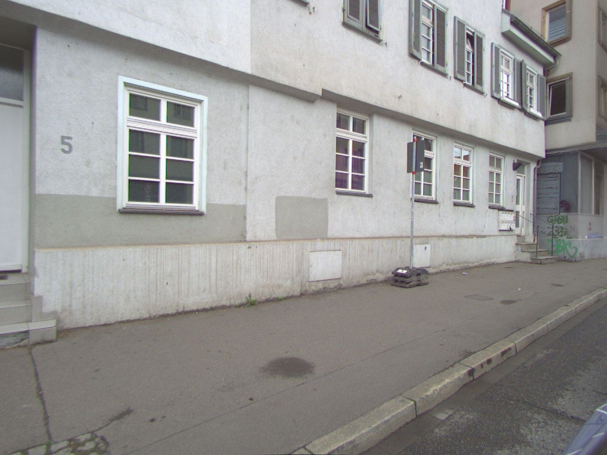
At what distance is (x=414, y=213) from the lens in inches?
310

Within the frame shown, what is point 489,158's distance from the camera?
1125cm

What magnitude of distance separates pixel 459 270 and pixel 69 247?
8.71 m

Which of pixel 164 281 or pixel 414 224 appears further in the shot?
pixel 414 224

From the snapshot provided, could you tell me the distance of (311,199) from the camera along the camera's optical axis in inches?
270

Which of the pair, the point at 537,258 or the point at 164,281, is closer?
the point at 164,281

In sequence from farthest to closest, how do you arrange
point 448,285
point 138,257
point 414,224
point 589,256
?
point 589,256
point 414,224
point 448,285
point 138,257

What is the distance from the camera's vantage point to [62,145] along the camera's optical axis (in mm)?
4465

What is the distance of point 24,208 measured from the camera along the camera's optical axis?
4918mm

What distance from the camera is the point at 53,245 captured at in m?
4.43

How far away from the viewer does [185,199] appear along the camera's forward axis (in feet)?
18.1

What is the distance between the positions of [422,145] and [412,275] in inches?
102

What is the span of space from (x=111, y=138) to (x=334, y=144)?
154 inches

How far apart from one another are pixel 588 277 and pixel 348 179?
21.3 ft

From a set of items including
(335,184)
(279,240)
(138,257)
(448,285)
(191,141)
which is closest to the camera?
(138,257)

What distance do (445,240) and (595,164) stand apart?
8.67 meters

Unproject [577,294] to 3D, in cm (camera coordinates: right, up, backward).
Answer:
(524, -122, -718)

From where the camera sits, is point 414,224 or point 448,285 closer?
point 448,285

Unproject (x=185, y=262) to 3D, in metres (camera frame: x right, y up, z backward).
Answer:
(-1.64, -0.47, -5.27)

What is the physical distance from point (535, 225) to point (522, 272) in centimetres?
463

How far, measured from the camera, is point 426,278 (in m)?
7.94

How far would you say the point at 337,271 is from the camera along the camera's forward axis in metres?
7.18

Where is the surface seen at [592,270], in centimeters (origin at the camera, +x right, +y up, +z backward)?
(804, -115, -1046)
